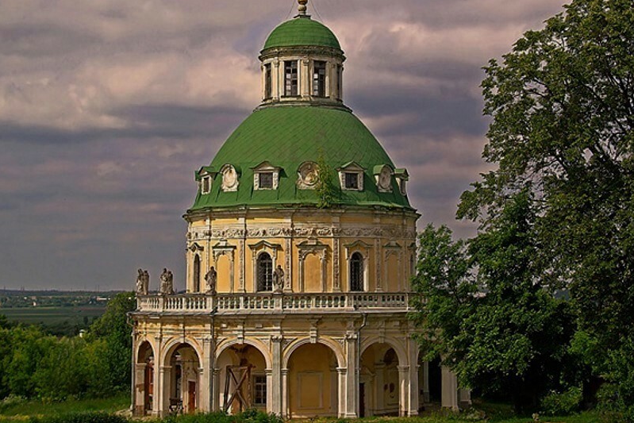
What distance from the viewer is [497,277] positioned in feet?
136

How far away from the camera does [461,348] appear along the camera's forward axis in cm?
4171

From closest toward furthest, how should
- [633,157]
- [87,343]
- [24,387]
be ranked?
[633,157] < [24,387] < [87,343]

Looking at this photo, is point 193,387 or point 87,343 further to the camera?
point 87,343

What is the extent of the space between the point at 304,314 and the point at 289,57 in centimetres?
1527

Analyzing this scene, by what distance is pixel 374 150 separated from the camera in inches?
2085

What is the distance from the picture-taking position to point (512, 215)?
41.7 meters

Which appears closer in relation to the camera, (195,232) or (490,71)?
(490,71)

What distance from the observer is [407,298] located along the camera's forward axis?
4760 centimetres

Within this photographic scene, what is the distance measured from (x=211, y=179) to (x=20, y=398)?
2032cm

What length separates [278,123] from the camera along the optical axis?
52.4 meters

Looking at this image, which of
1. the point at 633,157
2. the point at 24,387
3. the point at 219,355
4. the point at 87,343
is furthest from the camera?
the point at 87,343

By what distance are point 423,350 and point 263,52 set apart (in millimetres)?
18402

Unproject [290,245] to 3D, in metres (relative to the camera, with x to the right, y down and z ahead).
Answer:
(-1.31, 1.66, 49.71)

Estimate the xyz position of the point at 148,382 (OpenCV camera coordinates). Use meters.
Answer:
(-8.69, 8.86, 52.83)

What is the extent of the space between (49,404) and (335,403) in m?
20.2

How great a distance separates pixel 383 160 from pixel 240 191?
7828 mm

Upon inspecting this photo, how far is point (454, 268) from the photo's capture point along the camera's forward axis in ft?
140

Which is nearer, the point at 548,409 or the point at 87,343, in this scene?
the point at 548,409

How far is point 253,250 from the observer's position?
5020 centimetres

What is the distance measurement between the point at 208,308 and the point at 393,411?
36.3 feet

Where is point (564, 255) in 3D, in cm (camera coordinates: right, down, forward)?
(887, 156, 3642)

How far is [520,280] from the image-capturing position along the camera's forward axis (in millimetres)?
41303
